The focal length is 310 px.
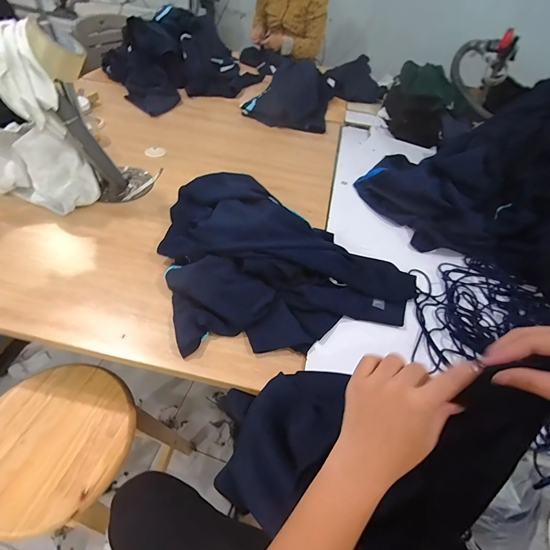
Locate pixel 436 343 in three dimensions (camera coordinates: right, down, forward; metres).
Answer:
(0.326, 0.138, 0.616)

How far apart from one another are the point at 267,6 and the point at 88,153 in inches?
68.20

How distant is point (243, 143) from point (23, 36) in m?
0.66

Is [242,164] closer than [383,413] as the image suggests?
No

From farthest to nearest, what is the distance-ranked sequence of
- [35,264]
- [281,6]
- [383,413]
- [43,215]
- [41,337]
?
[281,6] → [43,215] → [35,264] → [41,337] → [383,413]

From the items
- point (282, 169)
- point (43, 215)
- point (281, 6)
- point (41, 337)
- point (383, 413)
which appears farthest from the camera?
point (281, 6)

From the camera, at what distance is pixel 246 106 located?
1.31 meters

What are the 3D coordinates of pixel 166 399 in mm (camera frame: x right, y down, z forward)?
(-422, 487, 1188)

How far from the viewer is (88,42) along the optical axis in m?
1.58

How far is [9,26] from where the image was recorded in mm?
601

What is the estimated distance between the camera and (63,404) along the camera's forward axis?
0.62m

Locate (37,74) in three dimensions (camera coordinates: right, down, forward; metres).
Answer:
(-0.486, -0.410, 0.624)

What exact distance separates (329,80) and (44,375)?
1.63 metres

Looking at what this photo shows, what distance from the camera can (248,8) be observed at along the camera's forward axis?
83.38 inches

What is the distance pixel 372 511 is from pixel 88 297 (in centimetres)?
60.9

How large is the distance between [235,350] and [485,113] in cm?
151.8

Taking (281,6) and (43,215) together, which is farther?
(281,6)

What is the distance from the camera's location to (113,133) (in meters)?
1.10

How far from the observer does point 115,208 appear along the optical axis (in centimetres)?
80.4

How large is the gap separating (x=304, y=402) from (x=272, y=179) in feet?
2.52

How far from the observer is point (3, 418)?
59.8 centimetres

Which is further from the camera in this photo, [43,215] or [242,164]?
[242,164]

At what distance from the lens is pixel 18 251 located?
686mm
